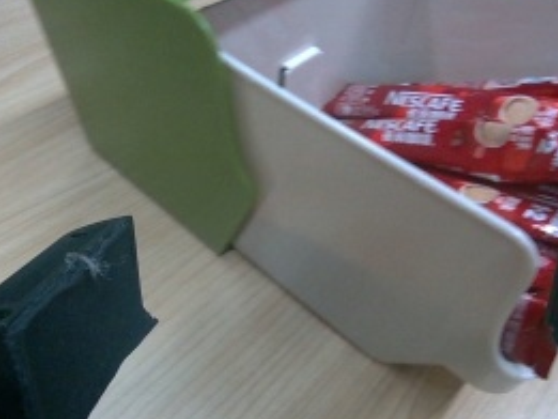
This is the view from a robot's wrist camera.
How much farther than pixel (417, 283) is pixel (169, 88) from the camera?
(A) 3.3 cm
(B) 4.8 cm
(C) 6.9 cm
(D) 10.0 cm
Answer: A
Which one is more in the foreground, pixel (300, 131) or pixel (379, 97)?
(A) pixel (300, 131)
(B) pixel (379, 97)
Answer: A
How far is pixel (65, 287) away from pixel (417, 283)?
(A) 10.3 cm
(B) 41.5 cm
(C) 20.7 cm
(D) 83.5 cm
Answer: A
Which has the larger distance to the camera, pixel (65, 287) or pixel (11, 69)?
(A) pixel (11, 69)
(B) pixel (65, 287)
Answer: A
